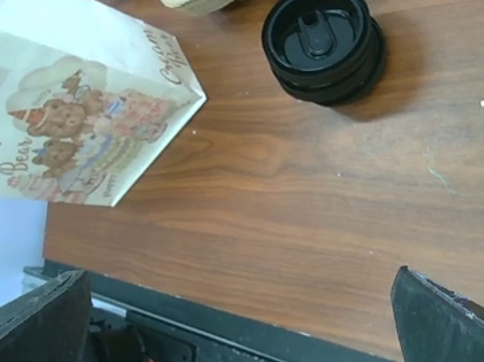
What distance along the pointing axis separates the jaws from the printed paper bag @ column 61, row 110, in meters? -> 0.338
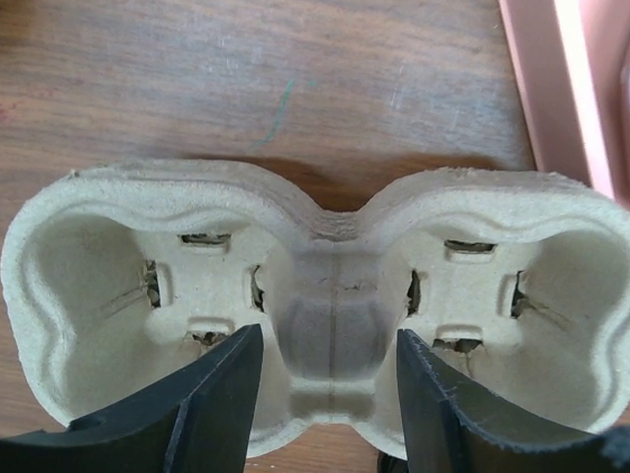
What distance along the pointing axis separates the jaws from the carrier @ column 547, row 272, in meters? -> 0.028
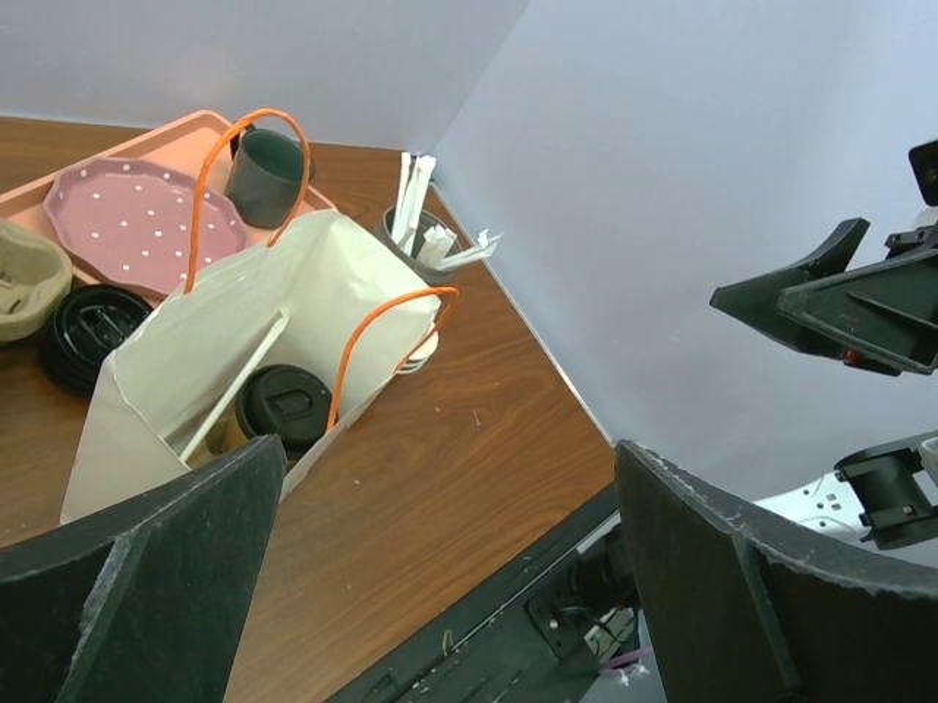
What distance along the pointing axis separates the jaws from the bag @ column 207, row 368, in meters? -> 0.216
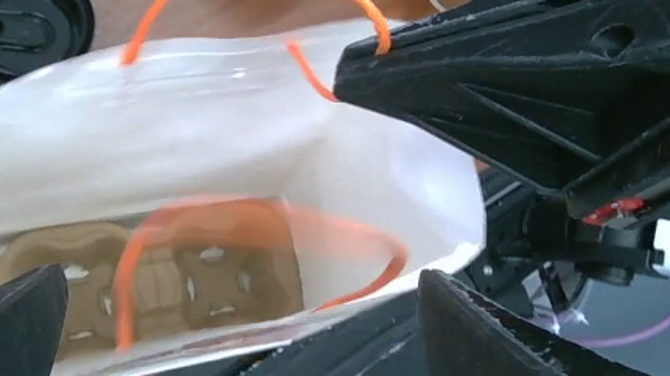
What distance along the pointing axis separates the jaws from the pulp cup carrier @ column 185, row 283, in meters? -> 0.167
